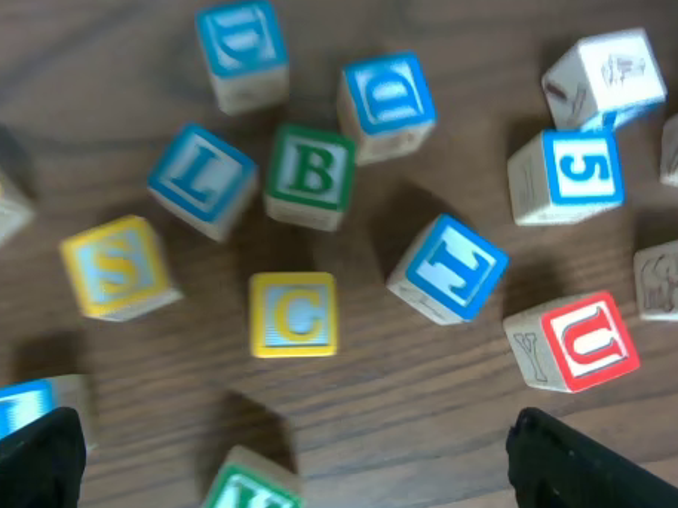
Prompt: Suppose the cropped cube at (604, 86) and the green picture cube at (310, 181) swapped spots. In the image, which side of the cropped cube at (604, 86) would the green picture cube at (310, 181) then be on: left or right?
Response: right

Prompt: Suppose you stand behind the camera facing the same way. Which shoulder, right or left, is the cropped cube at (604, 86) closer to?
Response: right

